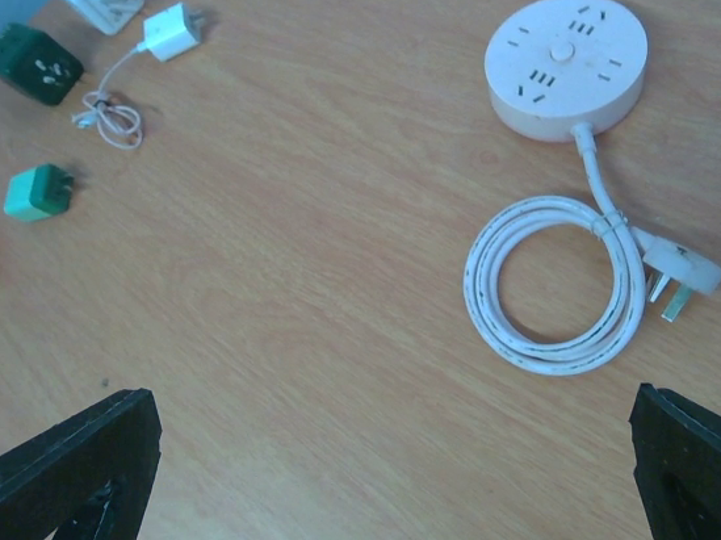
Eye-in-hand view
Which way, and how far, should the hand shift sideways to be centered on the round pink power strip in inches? right by 4.2
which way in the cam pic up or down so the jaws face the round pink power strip up
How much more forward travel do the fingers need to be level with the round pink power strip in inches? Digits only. 10.6
